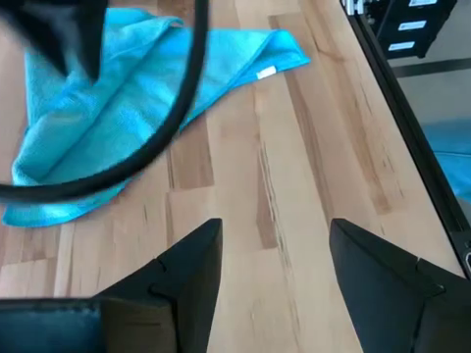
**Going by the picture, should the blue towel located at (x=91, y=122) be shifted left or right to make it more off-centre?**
Left

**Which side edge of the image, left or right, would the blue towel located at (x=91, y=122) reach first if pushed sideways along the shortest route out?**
Left

